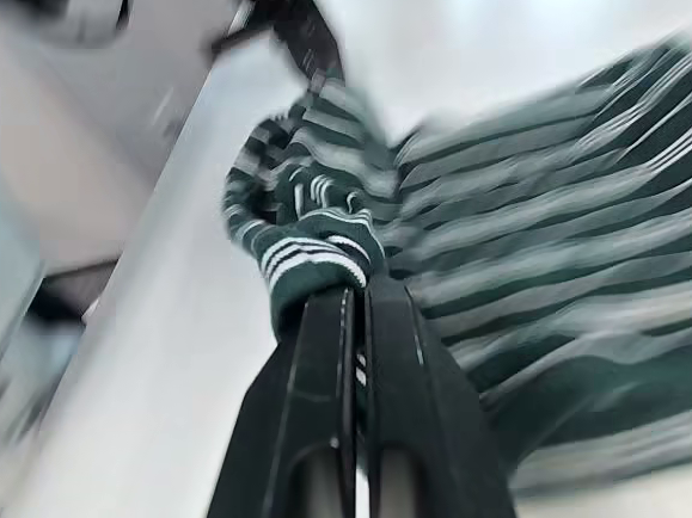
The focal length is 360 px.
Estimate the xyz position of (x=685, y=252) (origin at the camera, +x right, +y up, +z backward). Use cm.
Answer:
(16.4, 0.3, -17.4)

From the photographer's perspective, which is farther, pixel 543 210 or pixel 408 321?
pixel 543 210

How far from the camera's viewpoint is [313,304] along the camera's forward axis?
7.1 centimetres

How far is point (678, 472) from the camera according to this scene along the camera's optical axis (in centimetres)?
13.7

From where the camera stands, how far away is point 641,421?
0.144m

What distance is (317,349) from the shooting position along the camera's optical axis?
62mm

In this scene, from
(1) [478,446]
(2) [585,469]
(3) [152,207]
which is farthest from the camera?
(3) [152,207]

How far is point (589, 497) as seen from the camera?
0.460 feet

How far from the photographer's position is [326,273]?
8.2cm

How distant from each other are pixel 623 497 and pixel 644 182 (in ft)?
0.535

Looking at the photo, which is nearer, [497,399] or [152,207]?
[497,399]

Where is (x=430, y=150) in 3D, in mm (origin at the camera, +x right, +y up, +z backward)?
(62, 79, -271)

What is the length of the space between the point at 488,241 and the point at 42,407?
0.337 metres

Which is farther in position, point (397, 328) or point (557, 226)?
point (557, 226)

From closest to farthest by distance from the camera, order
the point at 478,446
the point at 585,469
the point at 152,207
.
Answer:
1. the point at 478,446
2. the point at 585,469
3. the point at 152,207

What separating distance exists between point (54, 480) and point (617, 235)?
0.365 meters

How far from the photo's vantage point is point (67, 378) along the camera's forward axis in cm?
27.2

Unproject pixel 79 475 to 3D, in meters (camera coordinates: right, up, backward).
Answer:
(-0.168, -0.137, -0.221)

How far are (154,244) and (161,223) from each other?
2.6cm

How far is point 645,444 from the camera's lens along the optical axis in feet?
0.463

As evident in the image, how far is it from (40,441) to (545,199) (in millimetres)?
374

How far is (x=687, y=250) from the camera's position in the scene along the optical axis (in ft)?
0.571
